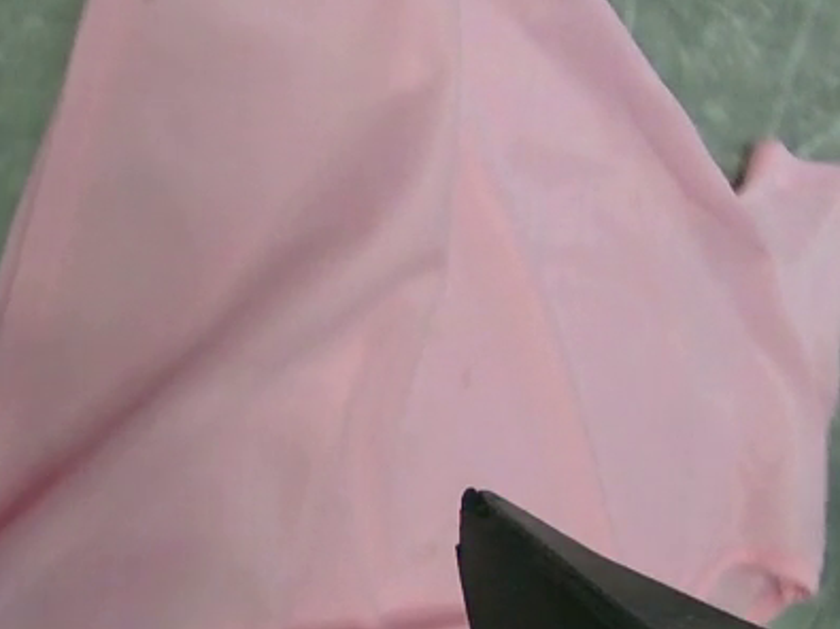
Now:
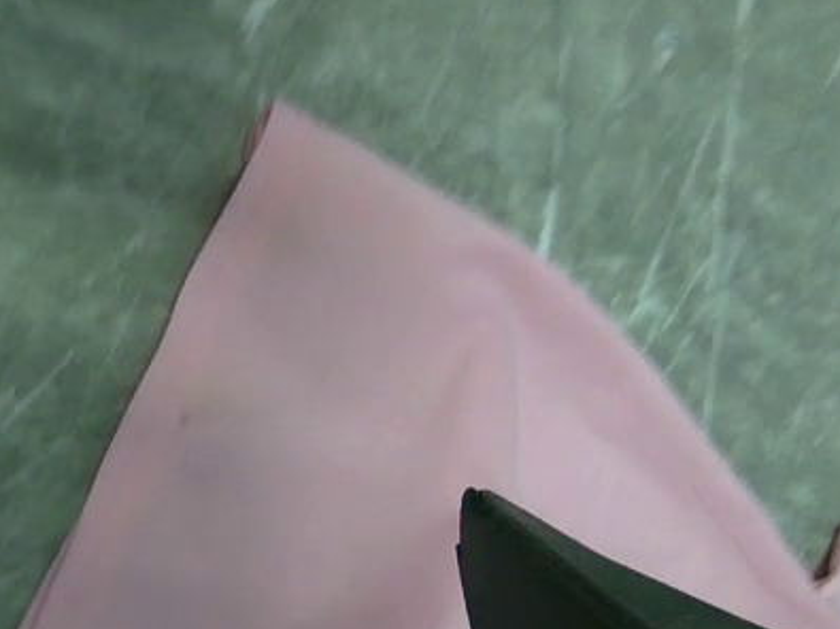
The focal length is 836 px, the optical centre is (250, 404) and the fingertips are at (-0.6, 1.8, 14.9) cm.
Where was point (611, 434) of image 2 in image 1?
[544, 39]
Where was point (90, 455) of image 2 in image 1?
[61, 39]
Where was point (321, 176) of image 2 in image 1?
out of view
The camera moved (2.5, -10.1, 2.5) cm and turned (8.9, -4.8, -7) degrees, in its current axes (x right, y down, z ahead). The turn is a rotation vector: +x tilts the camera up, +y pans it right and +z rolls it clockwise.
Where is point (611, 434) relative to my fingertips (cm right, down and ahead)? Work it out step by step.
Same point in image 1: (544, 39)
Lens distortion: small
With the camera's turn undone = (544, 39) rotated by (-8.9, 4.8, 7) degrees = (642, 216)
Parallax in y = 216 - 434 = -218 px
Pixels from centre = 216 - 404 = -188 px
Depth = (focal length × move down - pixels from centre × move ahead) / parallax = (836 × (-10.1) - (-188) × 2.5) / (-218) = (-8443.6 - (-470)) / (-218) = -7973.6 / (-218) = 36.6 cm
Right of the camera = (x - centre x) × depth / focal length = (611 - 250) × 36.6 / 836 = 15.8 cm
Down from the camera = (y - centre y) × depth / focal length = (434 - 404) × 36.6 / 836 = 1.3 cm
Offset = (right, down, depth) - fingertips = (15.8, 1.3, 36.6) - (-0.6, 1.8, 14.9) = (16.4, -0.5, 21.7) cm
Would the fingertips close on that exact spot? no
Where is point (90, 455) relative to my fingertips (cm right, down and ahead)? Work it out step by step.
Same point in image 1: (61, 39)
Lens distortion: small
With the camera's turn undone = (61, 39) rotated by (-8.9, 4.8, 7) degrees = (176, 174)
Parallax in y = 174 - 455 = -281 px
Pixels from centre = 174 - 404 = -230 px
Depth = (focal length × move down - pixels from centre × move ahead) / parallax = (836 × (-10.1) - (-230) × 2.5) / (-281) = (-8443.6 - (-575)) / (-281) = -7868.6 / (-281) = 28.0 cm
Right of the camera = (x - centre x) × depth / focal length = (90 - 250) × 28.0 / 836 = -5.4 cm
Down from the camera = (y - centre y) × depth / focal length = (455 - 404) × 28.0 / 836 = 1.7 cm
Offset = (right, down, depth) - fingertips = (-5.4, 1.7, 28.0) - (-0.6, 1.8, 14.9) = (-4.8, -0.1, 13.1) cm
Would the fingertips close on that exact spot? no
